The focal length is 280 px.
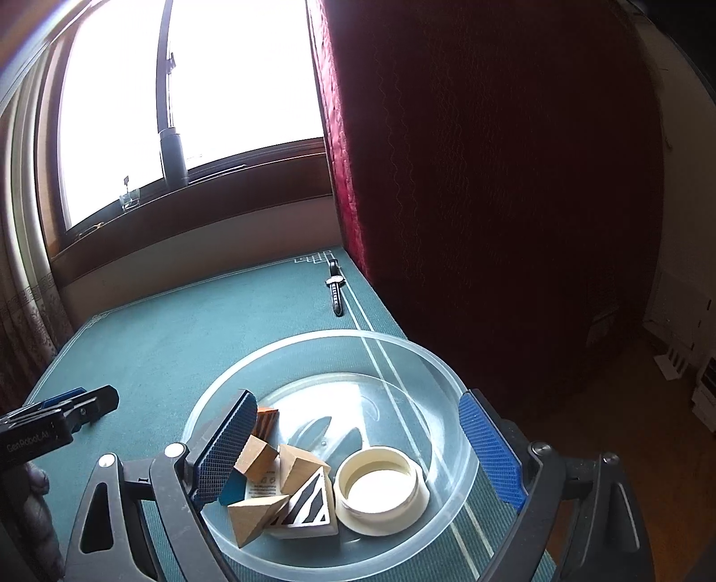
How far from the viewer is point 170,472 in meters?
0.054

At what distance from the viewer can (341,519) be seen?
5.56 inches

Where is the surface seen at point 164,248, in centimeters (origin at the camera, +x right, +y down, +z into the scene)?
(-51.6, -17.5, 58.2)

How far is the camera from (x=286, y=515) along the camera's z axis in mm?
127

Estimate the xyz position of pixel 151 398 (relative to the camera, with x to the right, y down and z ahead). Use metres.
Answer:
(-0.257, 0.104, 0.258)

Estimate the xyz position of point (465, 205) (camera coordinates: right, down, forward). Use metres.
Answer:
(0.191, -0.196, 0.443)

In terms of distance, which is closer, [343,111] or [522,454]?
[522,454]

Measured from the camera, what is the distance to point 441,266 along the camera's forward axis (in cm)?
48.2

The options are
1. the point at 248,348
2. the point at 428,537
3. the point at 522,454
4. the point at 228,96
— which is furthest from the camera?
the point at 228,96

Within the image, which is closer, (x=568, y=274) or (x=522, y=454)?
(x=522, y=454)

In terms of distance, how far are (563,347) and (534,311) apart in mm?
266

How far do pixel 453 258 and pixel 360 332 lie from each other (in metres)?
0.294

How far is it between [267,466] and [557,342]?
0.848 meters

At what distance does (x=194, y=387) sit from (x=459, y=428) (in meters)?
0.282

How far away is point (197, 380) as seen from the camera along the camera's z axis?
0.285 meters

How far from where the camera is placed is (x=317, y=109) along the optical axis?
2.142 ft

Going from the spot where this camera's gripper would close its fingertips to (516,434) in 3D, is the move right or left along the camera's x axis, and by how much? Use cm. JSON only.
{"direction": "right", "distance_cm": 5.0}

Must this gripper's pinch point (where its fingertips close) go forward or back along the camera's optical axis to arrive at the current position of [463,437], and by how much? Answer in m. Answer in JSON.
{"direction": "forward", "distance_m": 0.032}

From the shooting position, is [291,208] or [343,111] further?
[291,208]

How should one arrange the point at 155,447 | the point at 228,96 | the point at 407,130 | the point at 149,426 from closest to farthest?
1. the point at 155,447
2. the point at 149,426
3. the point at 407,130
4. the point at 228,96

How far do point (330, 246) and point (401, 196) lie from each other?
289mm

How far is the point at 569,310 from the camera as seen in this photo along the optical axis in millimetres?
639

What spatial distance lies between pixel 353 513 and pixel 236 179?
69.1 cm

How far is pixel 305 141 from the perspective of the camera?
2.245ft

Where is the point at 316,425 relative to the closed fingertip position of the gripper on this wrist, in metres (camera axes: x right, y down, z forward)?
(-0.039, 0.058, 0.092)

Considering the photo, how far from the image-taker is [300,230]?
0.654 meters

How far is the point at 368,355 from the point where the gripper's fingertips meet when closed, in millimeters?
157
